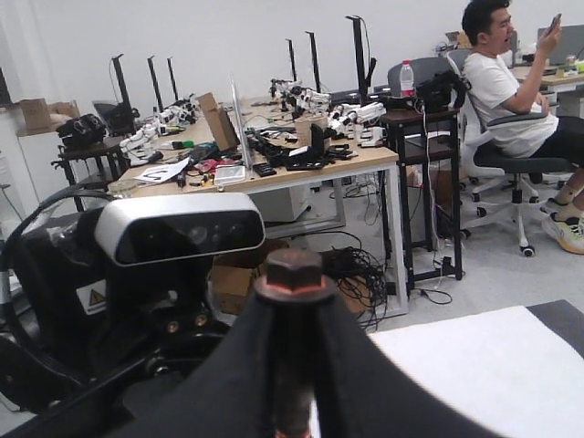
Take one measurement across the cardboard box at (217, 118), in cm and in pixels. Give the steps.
Actual size ≈ 27.1 cm
Edges: (207, 94), (230, 148)
Size in pixels = √((230 − 207)² + (148 − 94)²) = 59 px
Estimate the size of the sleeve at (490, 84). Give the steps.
Actual size ≈ 20.6 cm
Edges: (474, 68), (505, 99)
Size in pixels = √((505 − 474)² + (99 − 68)²) = 44 px
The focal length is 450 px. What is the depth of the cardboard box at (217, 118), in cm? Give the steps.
Distance from the camera = focal length × actual size ÷ size in pixels = 450 × 27.1 ÷ 59 = 206.7 cm
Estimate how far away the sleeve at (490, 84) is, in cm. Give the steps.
Distance from the camera = focal length × actual size ÷ size in pixels = 450 × 20.6 ÷ 44 = 210.7 cm
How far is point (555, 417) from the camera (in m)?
0.541
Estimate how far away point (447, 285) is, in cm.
216.7
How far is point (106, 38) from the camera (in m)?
4.115
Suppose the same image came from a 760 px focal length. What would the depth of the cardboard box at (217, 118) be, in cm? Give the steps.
Distance from the camera = focal length × actual size ÷ size in pixels = 760 × 27.1 ÷ 59 = 349.1 cm
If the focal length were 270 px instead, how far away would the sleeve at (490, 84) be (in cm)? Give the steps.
Distance from the camera = focal length × actual size ÷ size in pixels = 270 × 20.6 ÷ 44 = 126.4 cm
